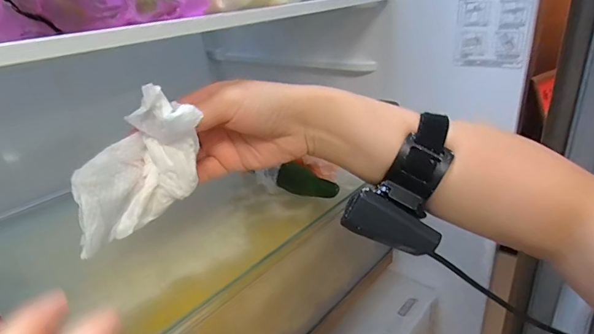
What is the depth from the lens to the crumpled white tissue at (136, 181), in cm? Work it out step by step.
Edges: (198, 109), (80, 258)
Real span across the view ~ 13.1 cm
Span in the image = sqrt((198 - 80)**2 + (258 - 109)**2) = 190 px
Focal length ~ 380 px
Distance from the camera = focal length * real span / span in the image = 380 * 13.1 / 190 = 26.2 cm
